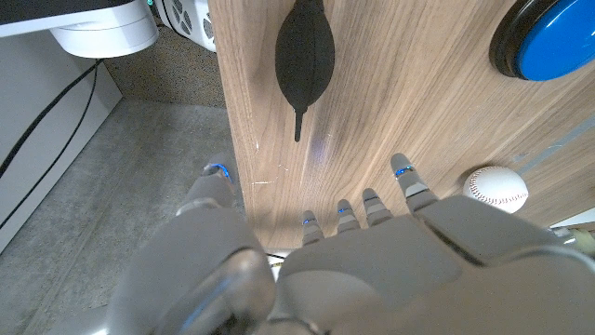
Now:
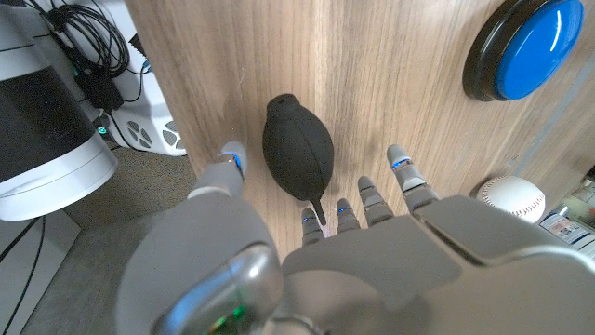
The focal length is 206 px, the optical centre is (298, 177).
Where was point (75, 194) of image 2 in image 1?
[122, 48]
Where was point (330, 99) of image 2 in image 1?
[347, 16]
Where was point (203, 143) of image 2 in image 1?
[226, 23]
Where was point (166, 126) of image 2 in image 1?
[208, 15]
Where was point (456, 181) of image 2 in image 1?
[452, 154]
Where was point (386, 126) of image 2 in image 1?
[396, 66]
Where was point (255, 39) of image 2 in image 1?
out of view
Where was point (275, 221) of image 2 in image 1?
[275, 124]
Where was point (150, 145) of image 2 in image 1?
[190, 31]
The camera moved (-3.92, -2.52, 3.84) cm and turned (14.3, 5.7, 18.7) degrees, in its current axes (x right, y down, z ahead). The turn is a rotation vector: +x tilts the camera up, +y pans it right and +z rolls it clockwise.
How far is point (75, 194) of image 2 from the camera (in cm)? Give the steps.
Same point in image 1: (122, 48)
Lens distortion: small, but non-square pixels can throw off triangulation
Depth ≈ 30.8 cm
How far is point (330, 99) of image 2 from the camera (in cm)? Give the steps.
Same point in image 1: (347, 16)
Lens distortion: small, but non-square pixels can throw off triangulation
Depth ≈ 17.4 cm
